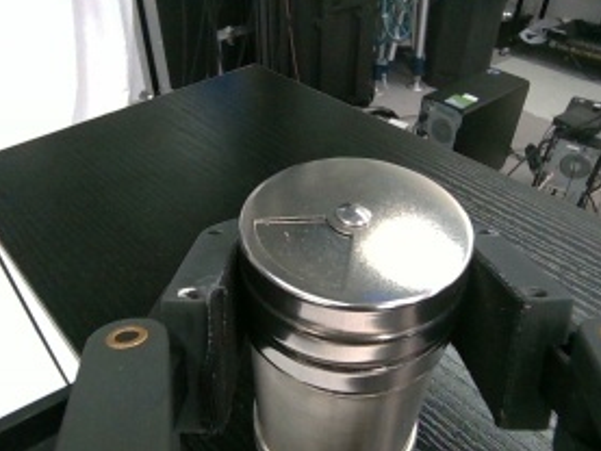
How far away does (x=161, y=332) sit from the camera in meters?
0.067

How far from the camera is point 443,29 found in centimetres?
222.1

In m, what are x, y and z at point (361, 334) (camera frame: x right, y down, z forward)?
(0.009, 0.015, 0.067)

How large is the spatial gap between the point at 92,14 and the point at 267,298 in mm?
1788

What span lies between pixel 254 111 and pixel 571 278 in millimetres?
189

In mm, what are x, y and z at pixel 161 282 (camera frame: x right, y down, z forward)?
(-52, 21, 176)

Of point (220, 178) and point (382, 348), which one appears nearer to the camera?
point (382, 348)

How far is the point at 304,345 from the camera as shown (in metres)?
0.070

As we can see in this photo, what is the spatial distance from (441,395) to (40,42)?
5.681 feet

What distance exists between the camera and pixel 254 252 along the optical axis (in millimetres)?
73

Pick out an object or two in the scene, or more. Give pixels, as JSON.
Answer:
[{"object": "canister", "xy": [352, 235]}]

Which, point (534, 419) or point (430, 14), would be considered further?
point (430, 14)

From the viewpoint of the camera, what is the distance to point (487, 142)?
1.643 metres

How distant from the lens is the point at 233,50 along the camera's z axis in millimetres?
2010

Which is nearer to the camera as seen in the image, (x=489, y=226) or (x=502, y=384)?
(x=502, y=384)

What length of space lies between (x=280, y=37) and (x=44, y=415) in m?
1.450

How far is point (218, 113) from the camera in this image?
28.0 centimetres

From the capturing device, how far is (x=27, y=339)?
0.417 meters
